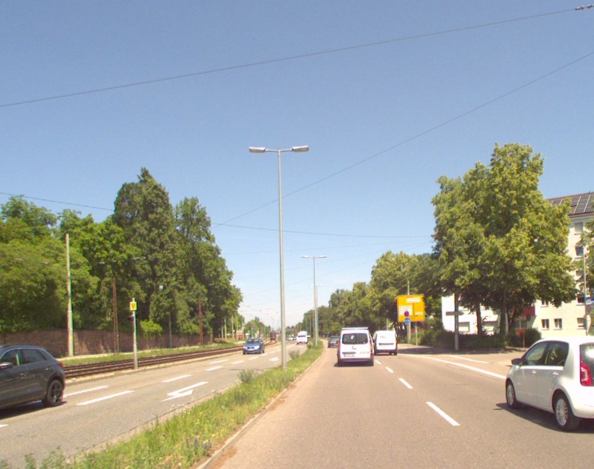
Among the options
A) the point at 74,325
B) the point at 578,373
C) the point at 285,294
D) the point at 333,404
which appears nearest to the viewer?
the point at 578,373

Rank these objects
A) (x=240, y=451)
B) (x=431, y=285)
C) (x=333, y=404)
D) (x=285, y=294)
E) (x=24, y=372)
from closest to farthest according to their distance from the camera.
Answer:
(x=240, y=451) → (x=333, y=404) → (x=24, y=372) → (x=285, y=294) → (x=431, y=285)

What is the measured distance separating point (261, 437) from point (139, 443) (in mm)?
1736

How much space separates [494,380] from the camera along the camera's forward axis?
14.8 metres

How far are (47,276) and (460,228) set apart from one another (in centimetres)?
3044

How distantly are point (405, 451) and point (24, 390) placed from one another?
29.3ft

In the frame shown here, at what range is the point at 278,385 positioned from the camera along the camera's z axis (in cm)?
1270

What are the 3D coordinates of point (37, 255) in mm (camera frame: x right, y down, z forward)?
(-21495, 1967, 44641)

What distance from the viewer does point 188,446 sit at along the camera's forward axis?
19.4ft

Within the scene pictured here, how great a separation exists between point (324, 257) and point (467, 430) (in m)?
39.8

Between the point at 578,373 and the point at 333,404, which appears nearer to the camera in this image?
the point at 578,373

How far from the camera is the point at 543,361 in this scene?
8.58 metres

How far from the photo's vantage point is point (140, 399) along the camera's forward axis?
12.8 meters

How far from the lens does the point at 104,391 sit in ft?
51.9

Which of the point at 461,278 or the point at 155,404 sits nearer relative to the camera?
the point at 155,404

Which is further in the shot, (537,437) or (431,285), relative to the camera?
(431,285)

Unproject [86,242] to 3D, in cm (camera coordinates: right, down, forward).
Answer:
(-1880, 96, 4821)

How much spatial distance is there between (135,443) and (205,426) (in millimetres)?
1078

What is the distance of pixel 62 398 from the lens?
12.8 metres

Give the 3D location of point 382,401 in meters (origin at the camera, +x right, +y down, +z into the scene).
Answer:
(1.93, 3.69, 10.83)

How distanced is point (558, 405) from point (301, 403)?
540 cm

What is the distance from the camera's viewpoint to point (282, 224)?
20259 mm

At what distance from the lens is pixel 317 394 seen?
12.4m
